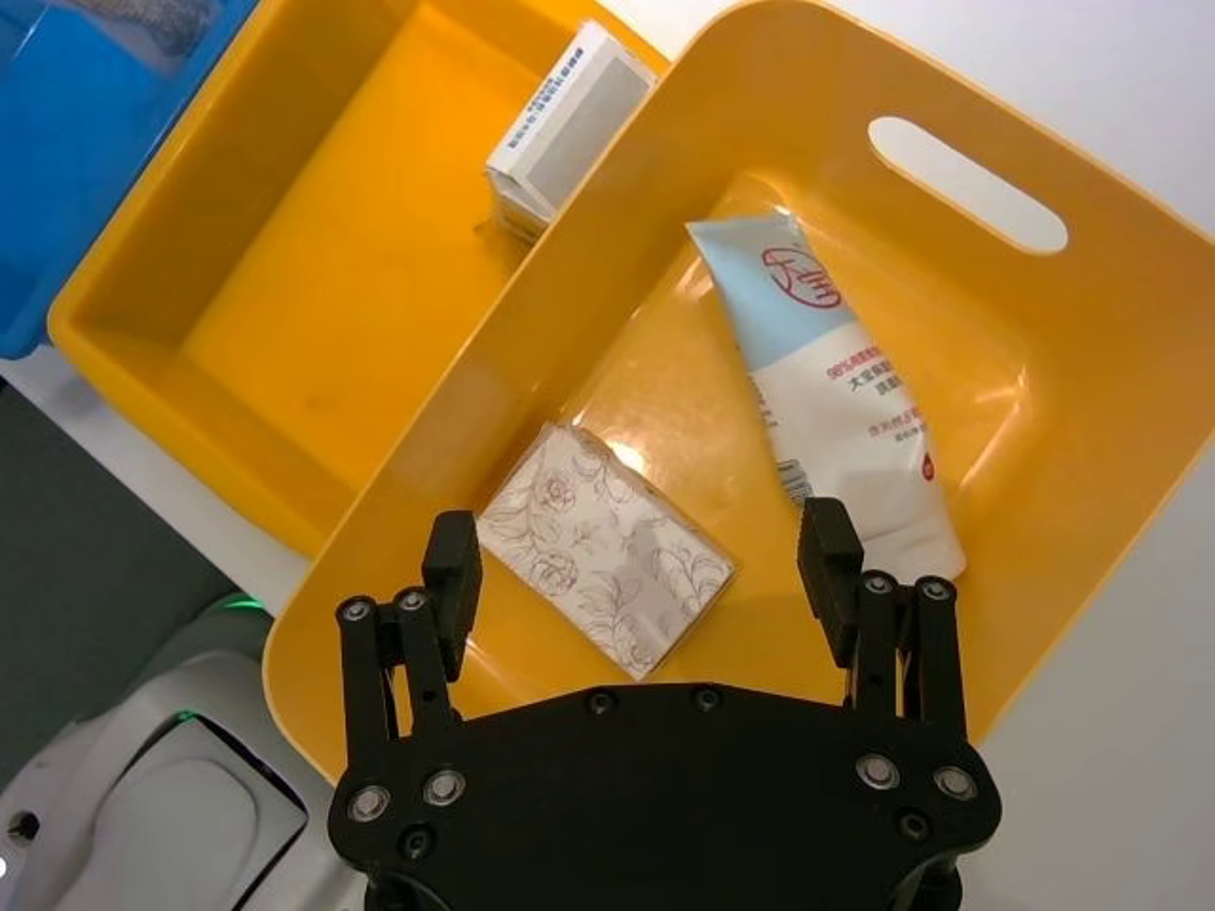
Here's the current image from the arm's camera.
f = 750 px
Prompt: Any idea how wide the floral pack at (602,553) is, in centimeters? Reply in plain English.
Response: The physical width of the floral pack at (602,553) comes out to 6.5 cm.

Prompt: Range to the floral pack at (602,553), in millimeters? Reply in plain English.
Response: The floral pack at (602,553) has a depth from the camera of 316 mm.

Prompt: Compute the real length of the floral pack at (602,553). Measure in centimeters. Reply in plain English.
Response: Physically, the floral pack at (602,553) is about 10.0 cm in length.

